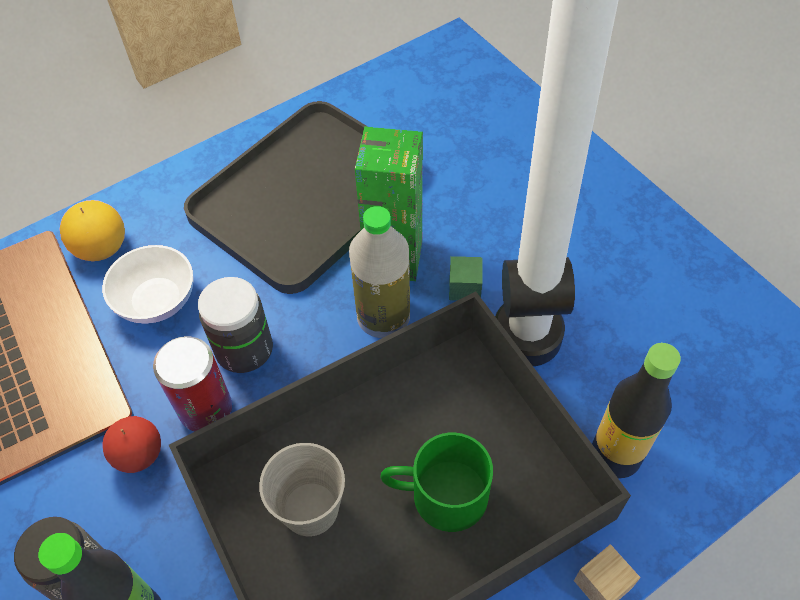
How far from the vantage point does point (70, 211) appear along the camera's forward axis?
1105 millimetres

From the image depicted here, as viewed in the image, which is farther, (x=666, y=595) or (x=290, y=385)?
(x=666, y=595)

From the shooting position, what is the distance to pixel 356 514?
3.085 feet

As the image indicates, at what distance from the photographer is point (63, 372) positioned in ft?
3.409

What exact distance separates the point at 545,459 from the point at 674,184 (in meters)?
1.333

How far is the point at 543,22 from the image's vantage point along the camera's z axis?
245.7 centimetres

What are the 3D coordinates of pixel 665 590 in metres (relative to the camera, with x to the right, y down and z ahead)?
(0.495, 0.542, 1.554)

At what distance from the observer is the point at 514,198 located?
119.6 cm

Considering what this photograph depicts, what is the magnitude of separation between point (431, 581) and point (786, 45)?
2.099 meters

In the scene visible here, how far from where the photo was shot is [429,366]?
3.424ft

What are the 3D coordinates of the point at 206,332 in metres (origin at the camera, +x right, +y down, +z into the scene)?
(-0.228, 0.038, 0.983)

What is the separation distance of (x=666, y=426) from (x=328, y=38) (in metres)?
1.788

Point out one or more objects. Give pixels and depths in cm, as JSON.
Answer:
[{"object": "bowl", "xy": [148, 284], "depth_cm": 112.0}, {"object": "cube", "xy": [465, 276], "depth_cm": 107.1}]

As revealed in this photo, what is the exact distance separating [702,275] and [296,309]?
0.544m

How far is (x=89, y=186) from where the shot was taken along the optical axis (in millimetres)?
2138

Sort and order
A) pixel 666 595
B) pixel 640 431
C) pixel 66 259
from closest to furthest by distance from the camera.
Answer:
pixel 640 431 < pixel 66 259 < pixel 666 595

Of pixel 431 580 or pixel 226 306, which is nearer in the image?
pixel 431 580

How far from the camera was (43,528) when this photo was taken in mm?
817
